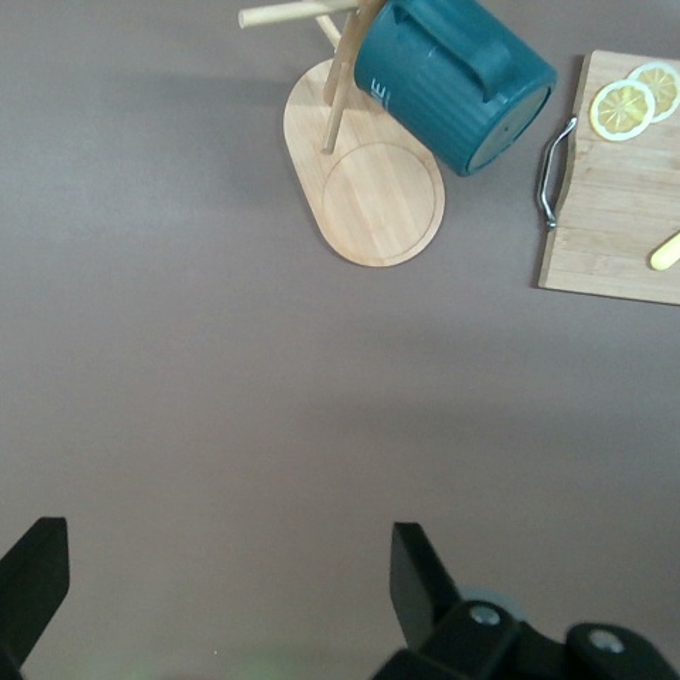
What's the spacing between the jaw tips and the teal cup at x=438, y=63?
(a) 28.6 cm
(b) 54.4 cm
a

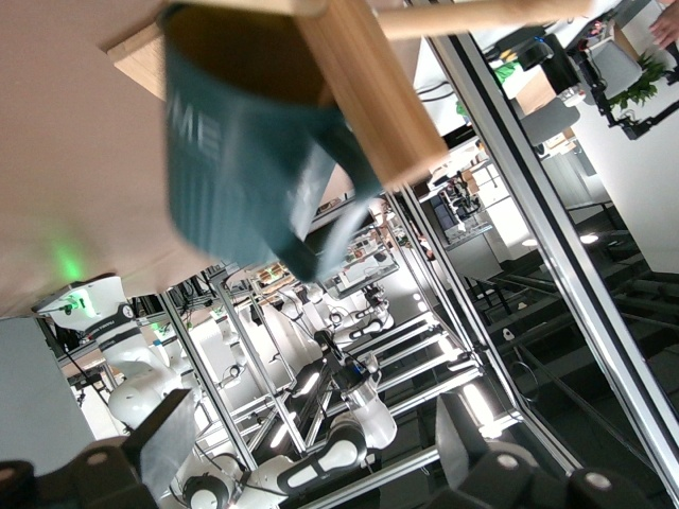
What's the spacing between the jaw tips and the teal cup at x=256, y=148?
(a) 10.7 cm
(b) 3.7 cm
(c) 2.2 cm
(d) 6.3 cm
a

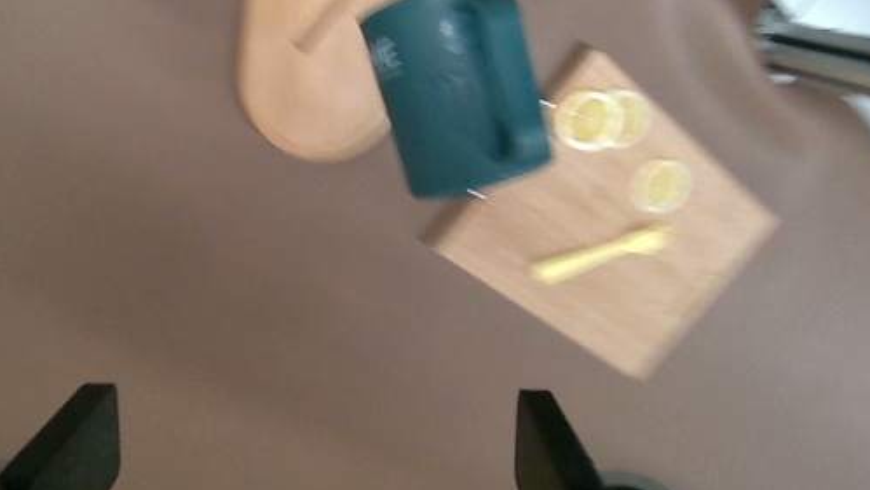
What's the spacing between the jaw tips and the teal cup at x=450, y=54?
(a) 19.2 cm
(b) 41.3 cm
a

